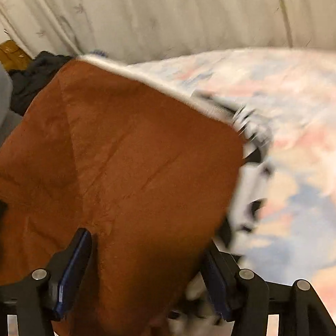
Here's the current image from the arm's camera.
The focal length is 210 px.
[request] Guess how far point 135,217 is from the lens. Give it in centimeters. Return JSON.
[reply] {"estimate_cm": 11.2}
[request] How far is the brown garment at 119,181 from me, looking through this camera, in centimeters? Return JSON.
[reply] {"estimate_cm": 12.4}
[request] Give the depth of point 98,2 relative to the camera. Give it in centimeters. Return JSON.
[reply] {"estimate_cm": 67.9}
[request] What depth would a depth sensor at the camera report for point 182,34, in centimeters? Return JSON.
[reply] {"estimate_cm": 78.3}
